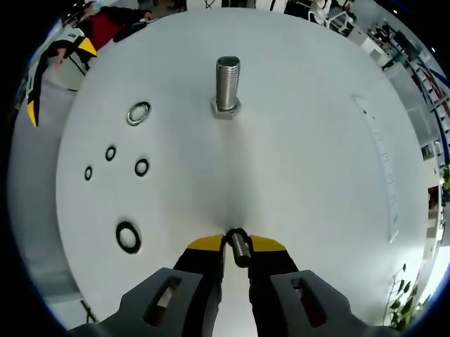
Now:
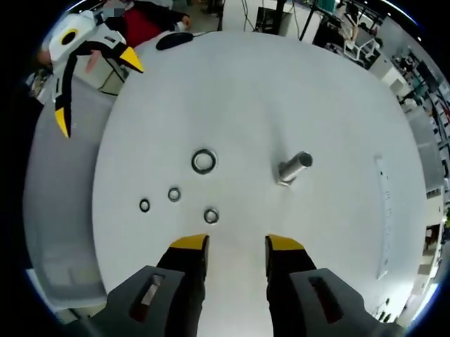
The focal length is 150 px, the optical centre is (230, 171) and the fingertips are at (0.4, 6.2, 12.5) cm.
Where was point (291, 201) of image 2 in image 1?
[241, 136]
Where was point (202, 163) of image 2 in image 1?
[137, 117]
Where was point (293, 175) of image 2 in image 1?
[230, 96]
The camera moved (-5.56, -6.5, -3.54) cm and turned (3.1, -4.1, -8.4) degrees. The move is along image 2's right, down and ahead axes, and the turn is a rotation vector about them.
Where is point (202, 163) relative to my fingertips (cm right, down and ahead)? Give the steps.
Match in image 1: (137, 117)
Lens distortion: too large to triangulate
Estimated depth: about 19.4 cm
Right of the camera = (x - centre x) * depth / focal length = (202 - 230) * 19.4 / 150 = -3.6 cm
Down from the camera = (y - centre y) * depth / focal length = (163 - 171) * 19.4 / 150 = -1.0 cm
From the fingertips = (right, down, depth) - fingertips = (-3.6, -1.0, 19.4) - (0.4, 6.2, 12.5) = (-4.0, -7.2, 6.9) cm
Is that point where the fingertips would close? no
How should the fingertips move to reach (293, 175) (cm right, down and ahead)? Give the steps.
Match in image 1: (230, 96)
Lens distortion: too large to triangulate
Estimated depth: about 15.8 cm
Right of the camera: about 7.1 cm
Down from the camera: about 0.4 cm
From the fingertips = (right, down, depth) - fingertips = (7.1, 0.4, 15.8) - (0.4, 6.2, 12.5) = (6.7, -5.8, 3.3) cm
Is that point where the fingertips would close? no
